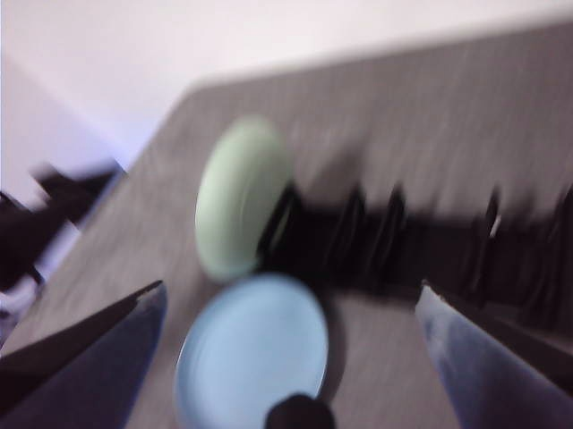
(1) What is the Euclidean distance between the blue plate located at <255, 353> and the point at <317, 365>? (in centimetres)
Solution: ~8.8 centimetres.
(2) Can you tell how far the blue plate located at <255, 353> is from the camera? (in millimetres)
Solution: ~485 millimetres.
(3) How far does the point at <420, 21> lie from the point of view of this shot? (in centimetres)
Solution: ~68.6 centimetres.
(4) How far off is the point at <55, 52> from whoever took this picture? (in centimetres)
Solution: ~115.1 centimetres.
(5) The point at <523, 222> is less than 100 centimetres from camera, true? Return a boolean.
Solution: True
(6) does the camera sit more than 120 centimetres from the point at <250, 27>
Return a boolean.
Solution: False
